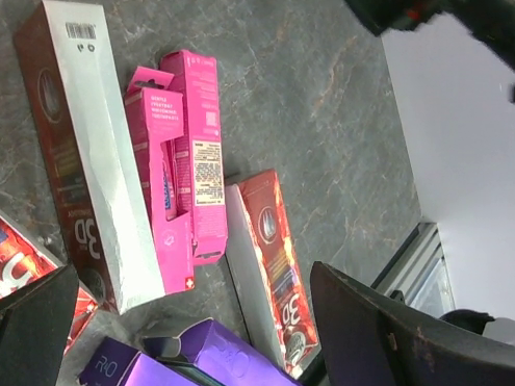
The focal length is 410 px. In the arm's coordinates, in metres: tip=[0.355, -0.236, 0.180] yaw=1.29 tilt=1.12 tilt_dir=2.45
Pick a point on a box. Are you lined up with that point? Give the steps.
Box: pixel (62, 43)
Spot straight below the gripper: (37, 266)
Offset right in the image: about -0.010 m (measured parallel to the ground, though from here the point appears right of the landing spot)
Offset up in the image: about 0.131 m
Image right, in the arm's axes = (cos(yaw), sin(yaw)) = (cos(1.29), sin(1.29)) = (0.277, 0.961)
Image up, in the arm's axes = (-sin(yaw), cos(yaw)) = (-0.961, 0.277)
Move = offset right * image right + offset up * image up = -0.010 * (0.277, 0.961) + 0.131 * (-0.961, 0.277) = (-0.129, 0.027) m
Goal = tip + move = (0.355, -0.236) + (-0.129, 0.027) = (0.226, -0.209) m
Length of the move = sqrt((-0.129)^2 + 0.027^2) = 0.132 m
Lined up (within 0.02 m)? 0.132 >= 0.02, so no
